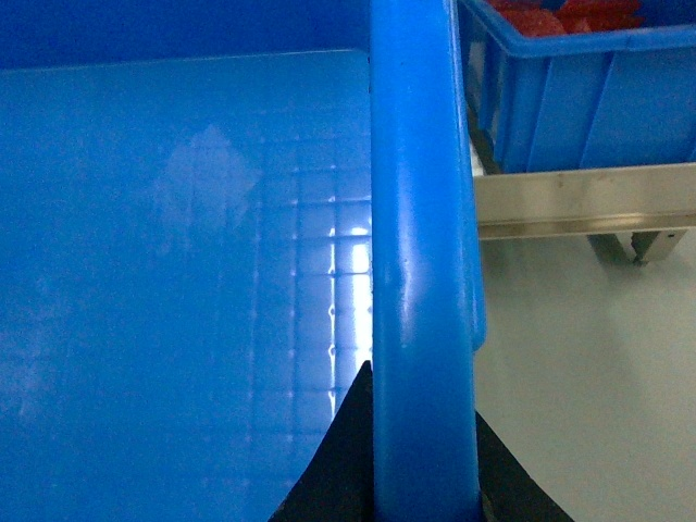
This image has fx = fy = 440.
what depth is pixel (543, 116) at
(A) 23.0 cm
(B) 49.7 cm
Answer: B
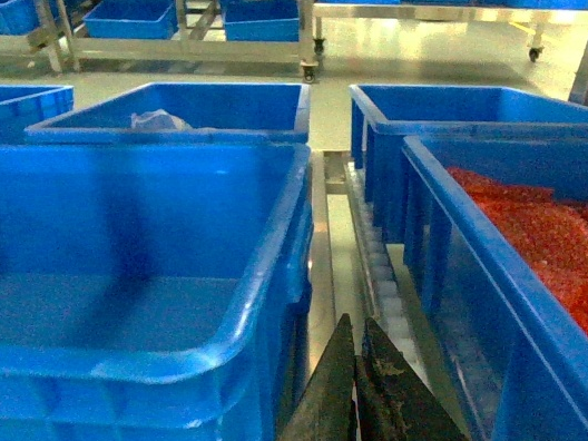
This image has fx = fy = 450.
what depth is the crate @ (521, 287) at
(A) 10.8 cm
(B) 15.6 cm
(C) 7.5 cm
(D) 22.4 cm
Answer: D
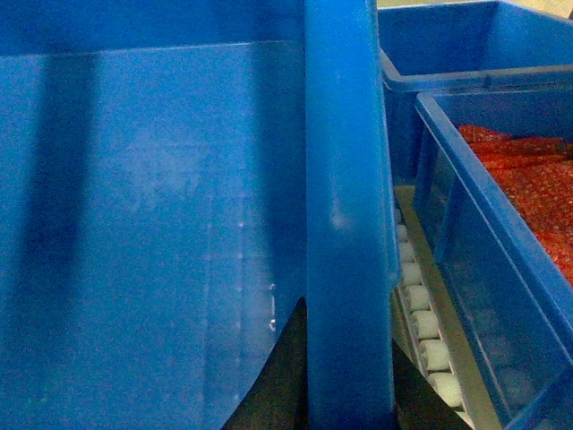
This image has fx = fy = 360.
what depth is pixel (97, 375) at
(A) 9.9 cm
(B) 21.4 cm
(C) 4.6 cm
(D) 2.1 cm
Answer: B
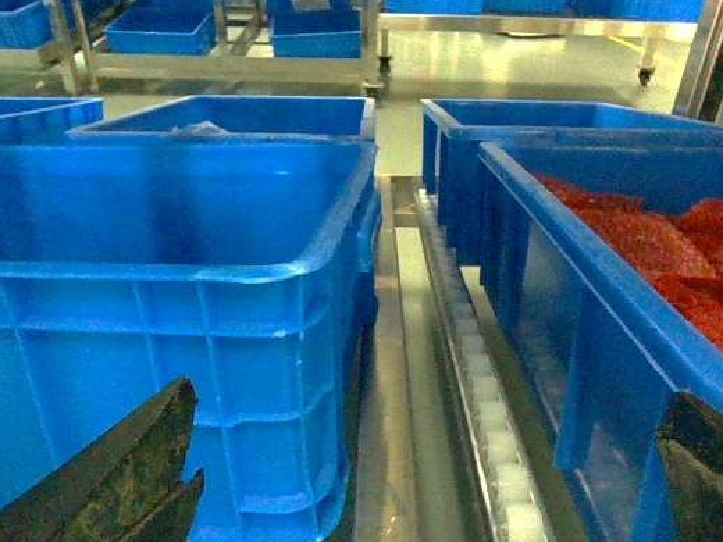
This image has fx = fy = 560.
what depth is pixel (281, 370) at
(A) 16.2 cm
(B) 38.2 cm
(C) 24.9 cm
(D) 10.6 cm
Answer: C
